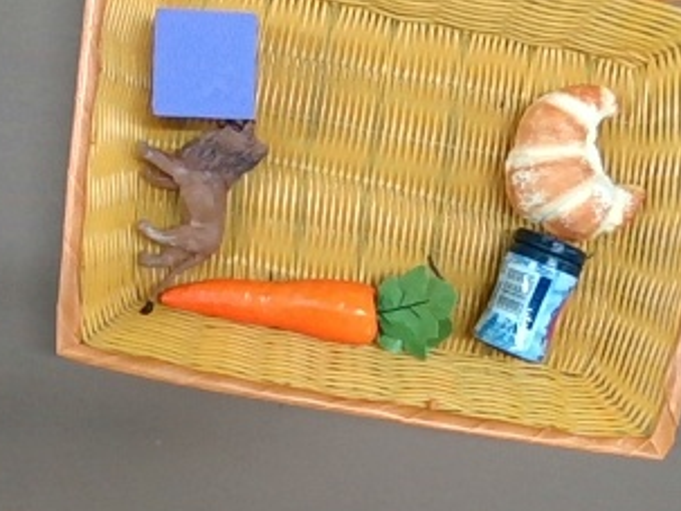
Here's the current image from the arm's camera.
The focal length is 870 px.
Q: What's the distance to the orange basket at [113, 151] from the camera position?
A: From the lens, the orange basket at [113, 151] is about 0.533 m away.
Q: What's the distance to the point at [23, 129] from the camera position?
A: From the lens, the point at [23, 129] is about 0.569 m away.
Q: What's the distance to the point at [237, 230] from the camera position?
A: From the lens, the point at [237, 230] is about 0.581 m away.
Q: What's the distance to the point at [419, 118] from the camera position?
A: From the lens, the point at [419, 118] is about 0.582 m away.
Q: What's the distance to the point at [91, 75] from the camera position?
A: From the lens, the point at [91, 75] is about 0.501 m away.
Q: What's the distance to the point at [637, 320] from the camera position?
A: From the lens, the point at [637, 320] is about 0.581 m away.
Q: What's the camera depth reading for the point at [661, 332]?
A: The camera depth at the point at [661, 332] is 0.564 m.
